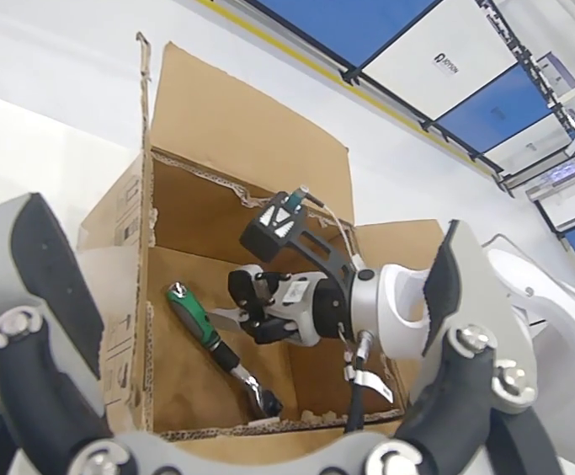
i need the depth for the surface at x=4, y=189
(Unit: metres) Return JSON.

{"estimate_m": 0.39}

What distance separates the surface at x=432, y=216 from the camera? (Unit: metres) Return JSON.

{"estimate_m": 3.15}

Which has more distance from the camera: the surface at x=253, y=388 or the surface at x=482, y=221? Return JSON.

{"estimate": "surface at x=482, y=221"}

depth check: the surface at x=410, y=283 vs the surface at x=394, y=152, which is farther
Return JSON.

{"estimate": "surface at x=394, y=152"}

